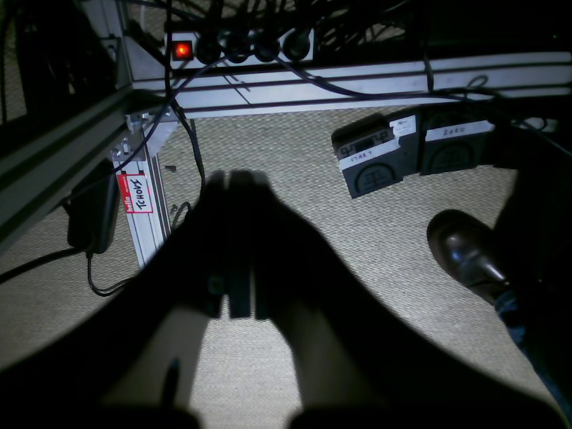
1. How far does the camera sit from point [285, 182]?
The camera is separated from point [285, 182] by 67.8cm.
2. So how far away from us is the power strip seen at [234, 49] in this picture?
The depth at the power strip seen at [234, 49] is 46.5cm.
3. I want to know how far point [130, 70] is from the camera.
From where the picture was taken, point [130, 70] is about 46.1cm away.
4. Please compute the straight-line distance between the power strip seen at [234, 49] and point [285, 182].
Between the power strip seen at [234, 49] and point [285, 182], the distance is 27.7cm.
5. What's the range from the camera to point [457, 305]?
From the look of it, point [457, 305] is 88.3cm from the camera.
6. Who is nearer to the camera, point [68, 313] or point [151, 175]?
Looking at point [68, 313] and point [151, 175], the camera sits closer to point [151, 175].
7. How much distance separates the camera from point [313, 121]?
The camera is separated from point [313, 121] by 62.1cm.
